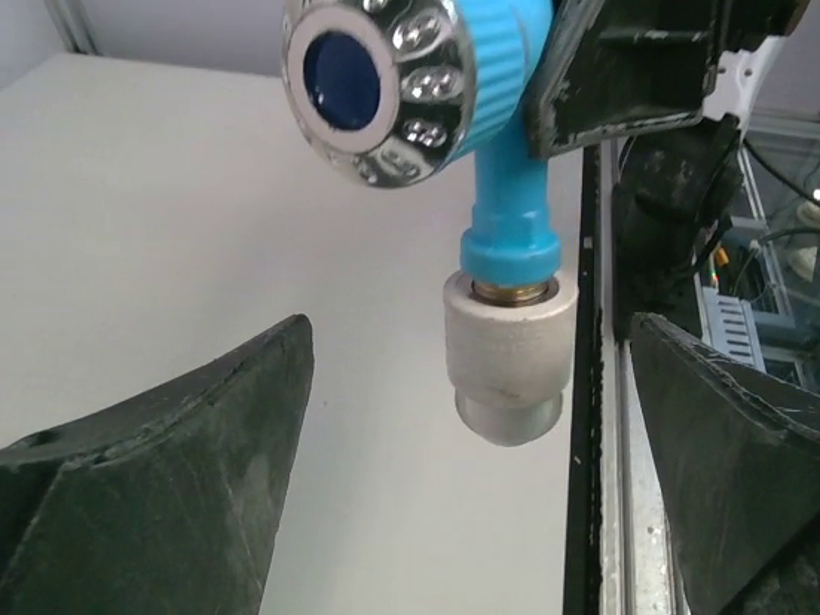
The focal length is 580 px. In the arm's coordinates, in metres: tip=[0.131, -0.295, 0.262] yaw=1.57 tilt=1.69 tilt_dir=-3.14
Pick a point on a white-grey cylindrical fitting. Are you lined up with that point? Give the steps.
White-grey cylindrical fitting: pixel (510, 355)
Spot straight below the gripper: (471, 331)
Error right in the image: about 0.010 m
Error up in the image: about -0.007 m
Image right, in the arm's axes = (cos(yaw), sin(yaw)) = (cos(1.57), sin(1.57)) = (0.001, 1.000)
Image up, in the arm's axes = (-sin(yaw), cos(yaw)) = (-1.000, 0.001)
Move = error right * image right + error up * image up = 0.010 * (0.001, 1.000) + (-0.007) * (-1.000, 0.001) = (0.007, 0.010) m
New position = tip + move = (0.131, -0.295) + (0.007, 0.010) = (0.138, -0.285) m
Length of the move = sqrt(0.007^2 + 0.010^2) = 0.012 m
Lined up (within 0.02 m)? 0.012 < 0.02, so yes
